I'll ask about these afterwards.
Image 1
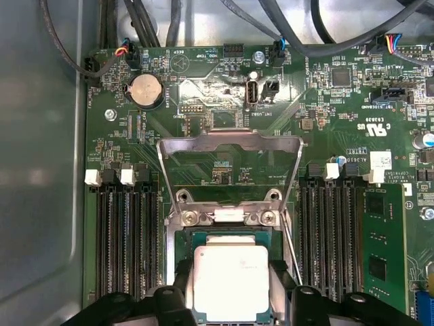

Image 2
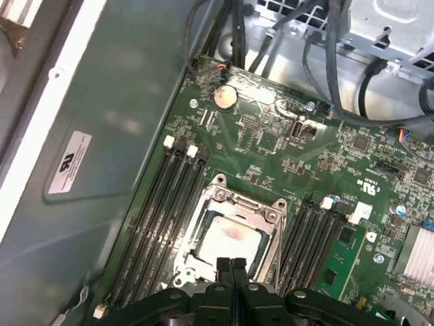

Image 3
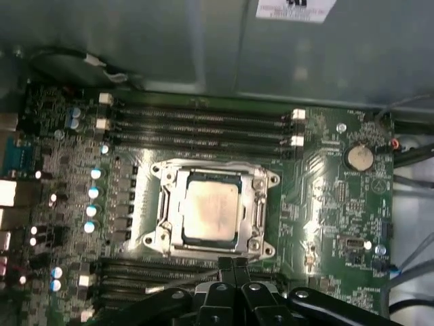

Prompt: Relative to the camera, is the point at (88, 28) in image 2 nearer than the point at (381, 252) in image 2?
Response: yes

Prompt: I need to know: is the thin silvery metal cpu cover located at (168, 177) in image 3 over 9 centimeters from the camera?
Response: yes

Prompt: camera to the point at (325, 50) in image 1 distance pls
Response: 16.0 centimeters

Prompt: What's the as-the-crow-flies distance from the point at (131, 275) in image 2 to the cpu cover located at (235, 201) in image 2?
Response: 10.9 centimeters

